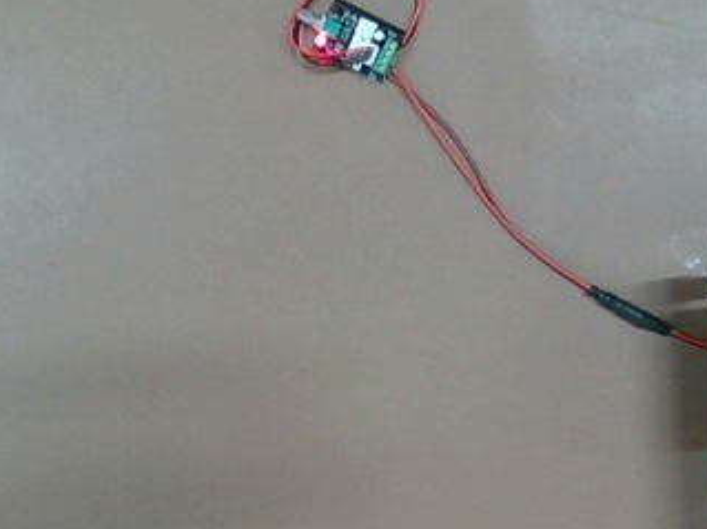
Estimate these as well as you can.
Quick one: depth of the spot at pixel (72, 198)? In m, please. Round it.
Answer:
about 0.58 m
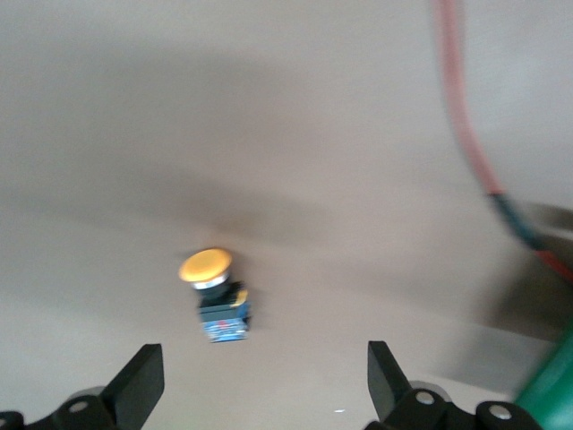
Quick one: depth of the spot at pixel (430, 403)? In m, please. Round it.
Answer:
about 0.10 m
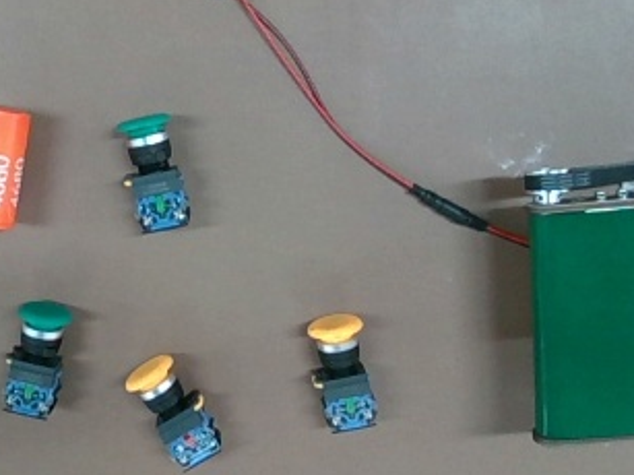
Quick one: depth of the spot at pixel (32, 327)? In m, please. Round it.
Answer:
about 0.54 m
